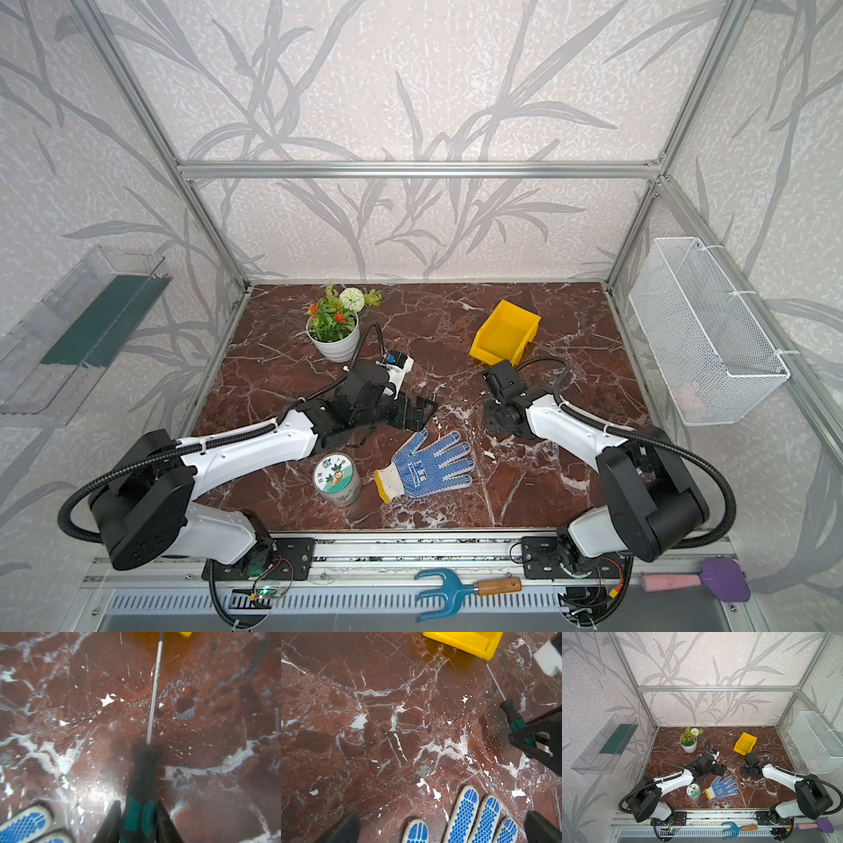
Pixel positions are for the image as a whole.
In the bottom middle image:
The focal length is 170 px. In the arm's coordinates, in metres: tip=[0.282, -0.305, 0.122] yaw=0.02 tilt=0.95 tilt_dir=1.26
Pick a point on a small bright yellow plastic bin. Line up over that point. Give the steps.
Small bright yellow plastic bin: pixel (462, 640)
Spot straight below the gripper: (402, 812)
Error right in the image: about 0.062 m
Error up in the image: about 0.222 m
Image right, in the arm's axes = (cos(yaw), sin(yaw)) = (cos(0.02), sin(0.02)) = (1.000, 0.020)
Image up, in the arm's axes = (-sin(yaw), cos(yaw)) = (-0.020, 1.000)
Move = error right * image right + error up * image up = 0.062 * (1.000, 0.020) + 0.222 * (-0.020, 1.000) = (0.058, 0.223) m
Target = tip + move = (0.282, -0.305) + (0.058, 0.223) = (0.340, -0.082) m
Distance to move = sqrt(0.058^2 + 0.223^2) = 0.230 m
Lined up before the move (within 0.02 m)? 0.230 >= 0.02, so no
